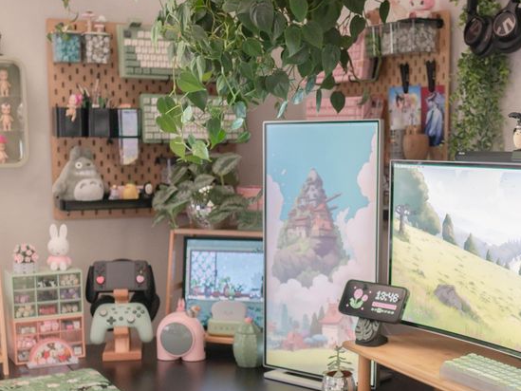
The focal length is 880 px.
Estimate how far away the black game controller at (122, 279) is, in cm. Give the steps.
Edges: (85, 296), (158, 296)
Real size ≈ 21.0 cm
Size in the image = 158 - 85 = 73 px
Distance from the camera = focal length × real size / size in the image = 880 × 21.0 / 73 = 253.2 cm
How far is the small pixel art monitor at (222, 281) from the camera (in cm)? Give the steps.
Edges: (205, 237), (205, 326)
Real size ≈ 26.1 cm
Size in the image = 326 - 237 = 89 px
Distance from the camera = focal length × real size / size in the image = 880 × 26.1 / 89 = 258.1 cm
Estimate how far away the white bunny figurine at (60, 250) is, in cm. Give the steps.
Edges: (59, 224), (59, 271)
Real size ≈ 13.9 cm
Size in the image = 271 - 224 = 47 px
Distance from the camera = focal length × real size / size in the image = 880 × 13.9 / 47 = 260.3 cm
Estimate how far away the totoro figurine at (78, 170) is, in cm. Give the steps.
Edges: (78, 145), (78, 202)
Real size ≈ 19.7 cm
Size in the image = 202 - 145 = 57 px
Distance from the camera = focal length × real size / size in the image = 880 × 19.7 / 57 = 304.1 cm
